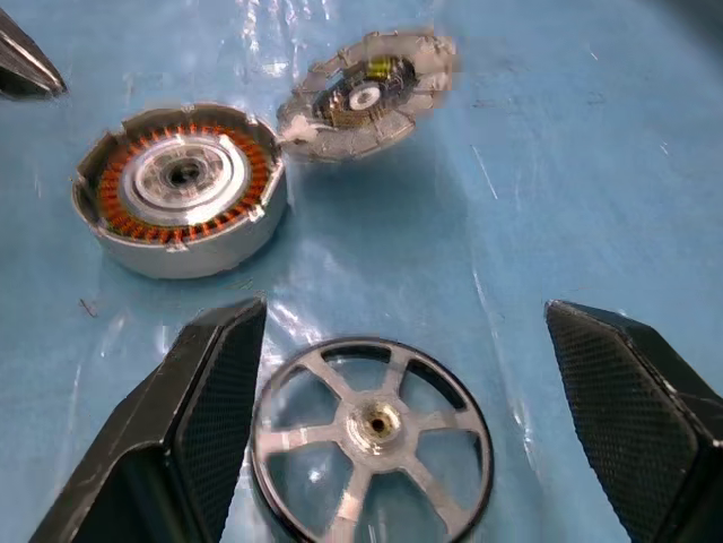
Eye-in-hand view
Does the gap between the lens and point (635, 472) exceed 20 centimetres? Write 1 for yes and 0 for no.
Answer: 0
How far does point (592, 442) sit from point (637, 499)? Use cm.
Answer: about 1.5 centimetres
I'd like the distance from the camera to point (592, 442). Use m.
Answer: about 0.085 metres
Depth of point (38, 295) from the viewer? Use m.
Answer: about 0.194 metres
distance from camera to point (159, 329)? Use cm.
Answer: about 18.6 centimetres
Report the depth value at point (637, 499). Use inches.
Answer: about 2.8 inches
